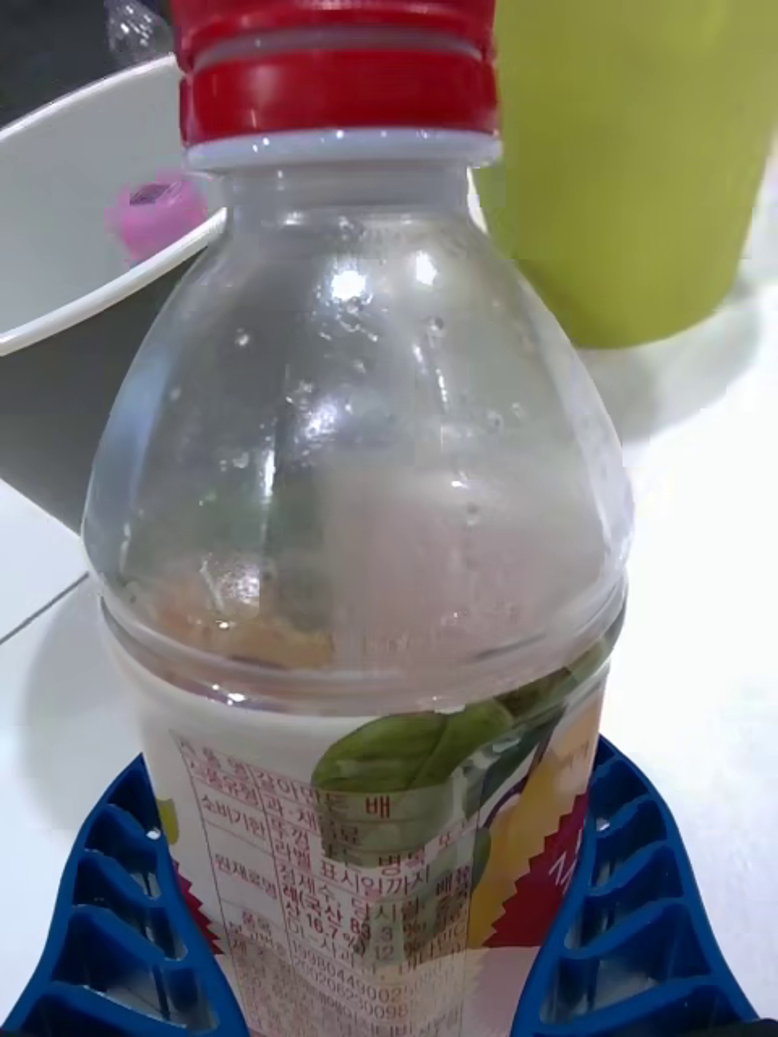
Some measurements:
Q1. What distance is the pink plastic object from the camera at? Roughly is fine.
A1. roughly 0.21 m

